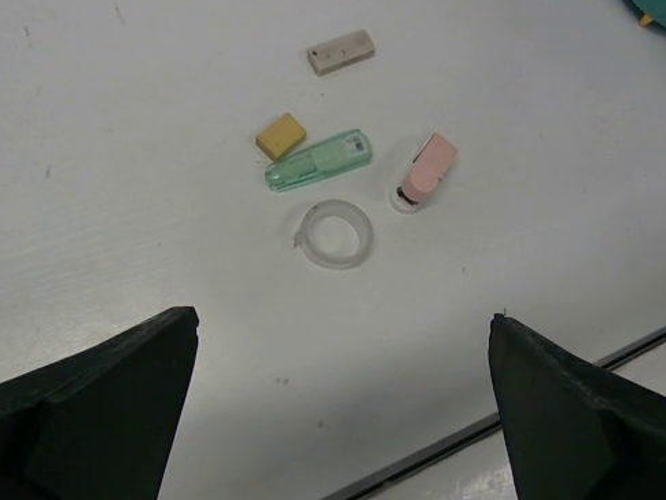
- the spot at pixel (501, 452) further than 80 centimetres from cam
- no
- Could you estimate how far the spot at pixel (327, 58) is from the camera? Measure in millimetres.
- 429 millimetres
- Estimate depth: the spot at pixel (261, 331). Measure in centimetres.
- 37.7 centimetres
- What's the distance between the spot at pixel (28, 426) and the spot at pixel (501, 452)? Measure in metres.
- 0.376 metres
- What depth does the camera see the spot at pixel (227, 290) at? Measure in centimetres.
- 37.8 centimetres
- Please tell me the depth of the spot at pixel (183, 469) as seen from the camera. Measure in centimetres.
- 34.6 centimetres
